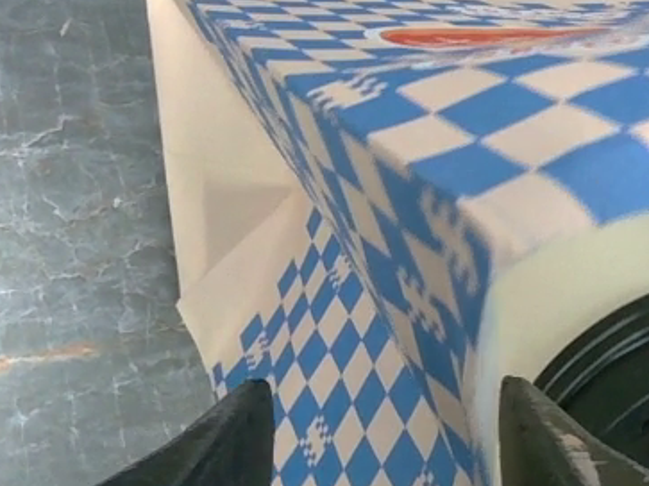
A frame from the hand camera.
pixel 165,479 depth estimate: 0.094 m
depth reading for pixel 84,29: 0.331 m
camera range to pixel 111,274: 0.340 m
distance camera to pixel 152,238: 0.343 m
depth margin pixel 92,483 over pixel 573,351: 0.147 m
